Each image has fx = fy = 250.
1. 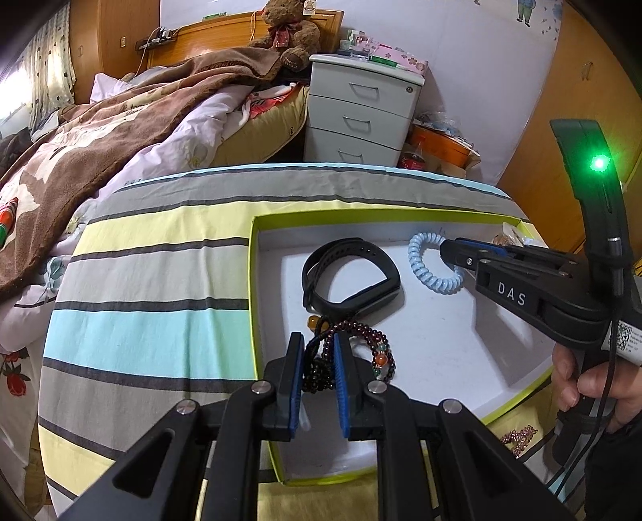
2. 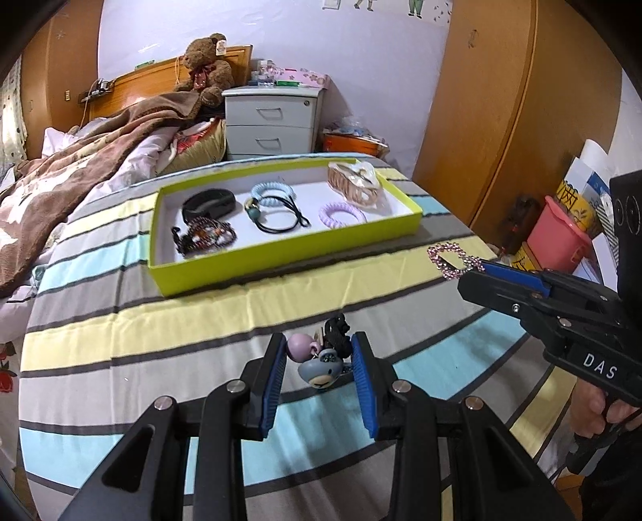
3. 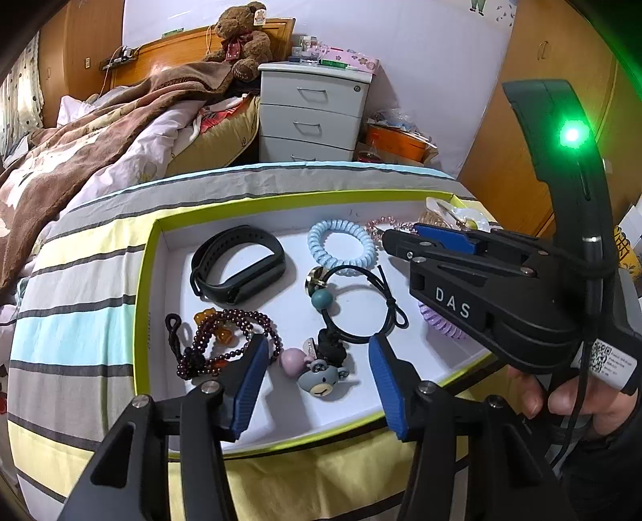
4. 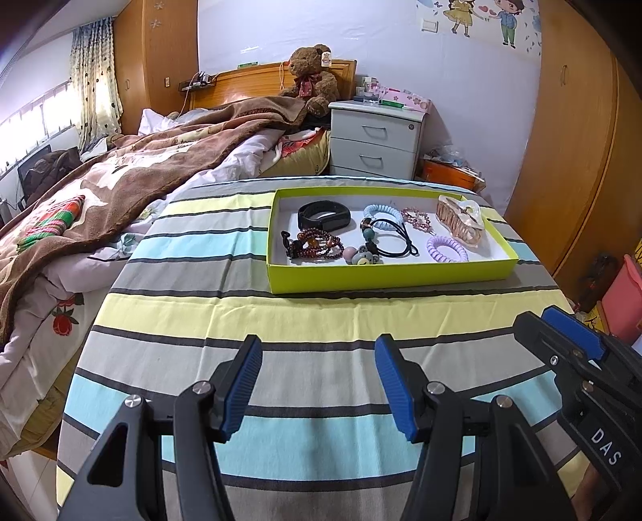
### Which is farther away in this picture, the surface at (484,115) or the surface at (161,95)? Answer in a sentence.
The surface at (161,95) is further away.

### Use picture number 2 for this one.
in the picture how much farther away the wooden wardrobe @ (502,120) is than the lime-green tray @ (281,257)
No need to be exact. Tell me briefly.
Something like 27 centimetres.

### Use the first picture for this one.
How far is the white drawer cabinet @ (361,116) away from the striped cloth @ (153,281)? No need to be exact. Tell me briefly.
Straight line: 88 centimetres.

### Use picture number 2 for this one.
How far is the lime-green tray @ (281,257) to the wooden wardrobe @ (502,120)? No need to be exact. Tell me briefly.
Roughly 80 centimetres in a straight line.

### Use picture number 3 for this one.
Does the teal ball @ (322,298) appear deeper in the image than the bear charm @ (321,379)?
Yes

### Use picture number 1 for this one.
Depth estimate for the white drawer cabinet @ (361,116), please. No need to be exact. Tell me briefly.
About 75 centimetres.

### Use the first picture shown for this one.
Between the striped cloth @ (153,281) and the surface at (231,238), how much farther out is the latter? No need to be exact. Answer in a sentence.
My estimate is 3 centimetres.

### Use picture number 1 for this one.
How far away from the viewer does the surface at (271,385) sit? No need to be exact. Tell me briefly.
Approximately 8 centimetres.

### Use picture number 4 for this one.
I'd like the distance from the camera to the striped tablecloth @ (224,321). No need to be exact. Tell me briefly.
20 centimetres from the camera.

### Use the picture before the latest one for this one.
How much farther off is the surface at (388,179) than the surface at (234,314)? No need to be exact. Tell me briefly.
Around 14 centimetres, I think.

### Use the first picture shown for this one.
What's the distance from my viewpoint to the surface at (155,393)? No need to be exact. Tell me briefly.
Estimated at 11 centimetres.

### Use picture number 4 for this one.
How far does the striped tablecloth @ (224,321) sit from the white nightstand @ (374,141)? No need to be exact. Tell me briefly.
100 centimetres

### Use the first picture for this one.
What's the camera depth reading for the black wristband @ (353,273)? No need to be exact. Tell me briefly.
Estimated at 17 centimetres.

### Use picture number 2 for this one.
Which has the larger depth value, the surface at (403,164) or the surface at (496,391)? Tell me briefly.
Probably the surface at (403,164).

